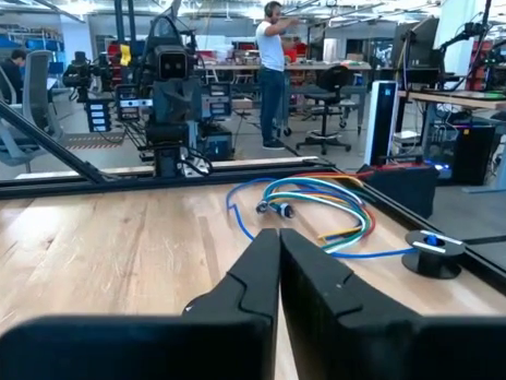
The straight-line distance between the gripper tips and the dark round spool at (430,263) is 39.7 centimetres.
